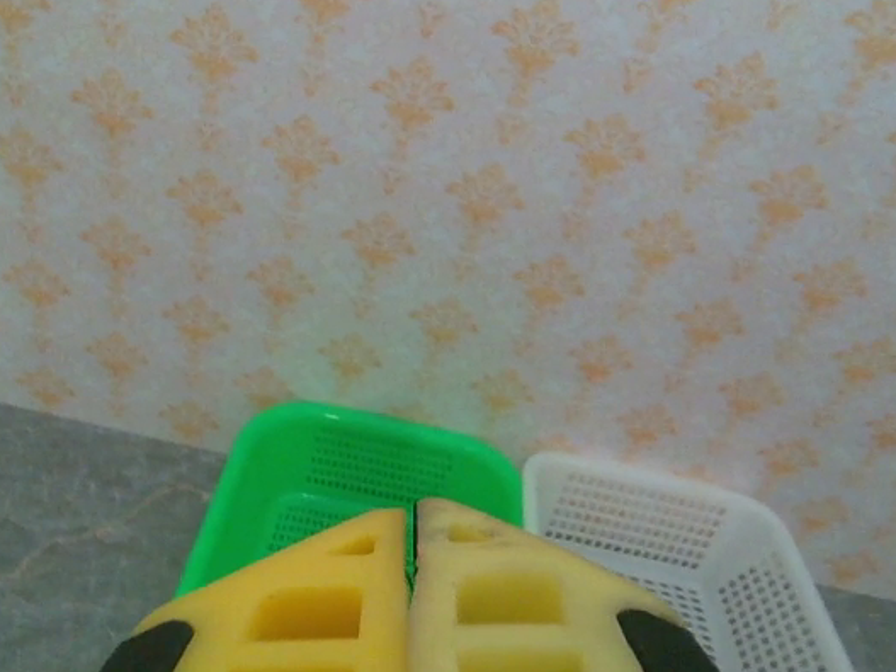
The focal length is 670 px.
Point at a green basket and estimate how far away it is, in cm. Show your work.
Position in the image: (308, 466)
Opposite edges: (209, 504), (489, 446)
Apparent size = sqrt((489 - 209)^2 + (504 - 446)^2) = 286 px
Physical size: about 26.0 cm
Depth = focal length * physical size / apparent size = 670 * 26.0 / 286 = 60.9 cm
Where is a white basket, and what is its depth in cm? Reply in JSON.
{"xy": [701, 543], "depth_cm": 67.0}
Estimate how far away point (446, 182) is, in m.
0.506
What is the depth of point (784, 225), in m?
0.503
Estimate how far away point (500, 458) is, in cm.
63.4
